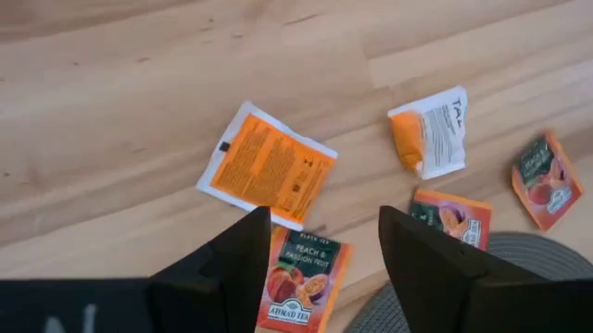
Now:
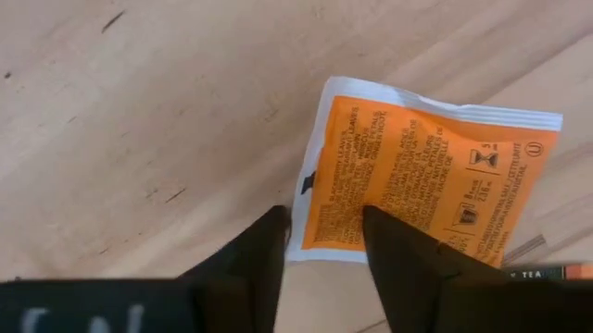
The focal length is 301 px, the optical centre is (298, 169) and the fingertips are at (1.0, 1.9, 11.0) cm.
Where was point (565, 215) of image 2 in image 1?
[335, 217]
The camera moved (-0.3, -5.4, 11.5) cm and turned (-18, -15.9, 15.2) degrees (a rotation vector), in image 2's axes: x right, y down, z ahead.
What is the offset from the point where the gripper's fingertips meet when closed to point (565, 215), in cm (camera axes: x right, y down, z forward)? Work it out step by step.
Same point in image 1: (335, 217)
Lens distortion: small
Without the rotation = (335, 217) rotated by (18, 15.9, -15.2) degrees = (425, 98)
Shift in x = 425 − 565 = -140 px
Pixels from centre = 425 − 298 = 127 px
Depth = (focal length × move right − pixels from centre × move ahead) / shift = (301 × (-0.3) − 127 × 11.5) / (-140) = (-90.3 − 1460.5) / (-140) = -1550.8 / (-140) = 11.1 cm
Right of the camera ≈ 10.0 cm
Down from the camera ≈ 1.8 cm
From the fingertips = (right, down, depth) − fingertips = (10.0, 1.8, 11.1) − (1.0, 1.9, 11.0) = (9.0, -0.1, 0.1) cm
Would closing now pinch that exact spot? no
